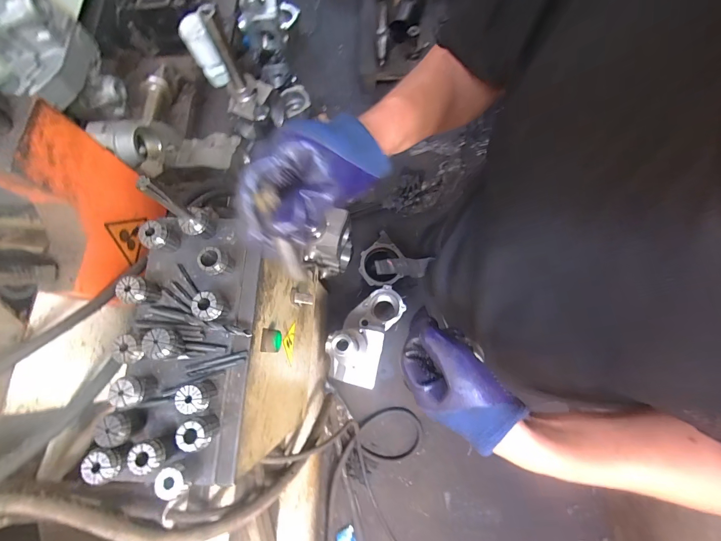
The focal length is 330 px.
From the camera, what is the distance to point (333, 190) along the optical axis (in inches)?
10.24

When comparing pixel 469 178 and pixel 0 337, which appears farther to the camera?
pixel 469 178

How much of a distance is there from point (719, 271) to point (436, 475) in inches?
51.07

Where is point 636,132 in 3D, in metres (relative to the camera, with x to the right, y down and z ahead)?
(0.150, -0.075, 0.180)

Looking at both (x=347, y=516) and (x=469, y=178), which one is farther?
(x=469, y=178)

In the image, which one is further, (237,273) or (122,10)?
(122,10)

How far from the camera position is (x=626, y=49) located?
0.186 meters

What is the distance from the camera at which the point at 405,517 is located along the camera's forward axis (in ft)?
3.947

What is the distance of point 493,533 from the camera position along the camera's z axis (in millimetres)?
1168

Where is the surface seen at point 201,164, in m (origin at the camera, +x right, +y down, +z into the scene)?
(-0.432, -0.290, 0.902)

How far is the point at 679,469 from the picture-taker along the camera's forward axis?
0.283 m

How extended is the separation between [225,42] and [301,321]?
87.9 centimetres

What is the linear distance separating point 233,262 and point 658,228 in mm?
388

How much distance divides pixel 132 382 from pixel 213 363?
76 mm

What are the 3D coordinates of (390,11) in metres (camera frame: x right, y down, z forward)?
(0.129, -1.132, 1.446)

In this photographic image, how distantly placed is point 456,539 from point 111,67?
2.038 m

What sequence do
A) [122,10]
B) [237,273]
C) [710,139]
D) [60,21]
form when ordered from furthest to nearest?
[122,10] → [60,21] → [237,273] → [710,139]

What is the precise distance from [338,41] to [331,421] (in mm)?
1683

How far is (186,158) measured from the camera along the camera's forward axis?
3.116ft

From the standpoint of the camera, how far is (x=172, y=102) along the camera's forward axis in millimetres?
1115

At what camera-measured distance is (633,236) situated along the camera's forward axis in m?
0.195

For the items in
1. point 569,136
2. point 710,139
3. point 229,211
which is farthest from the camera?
point 229,211

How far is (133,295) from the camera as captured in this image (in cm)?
35.8
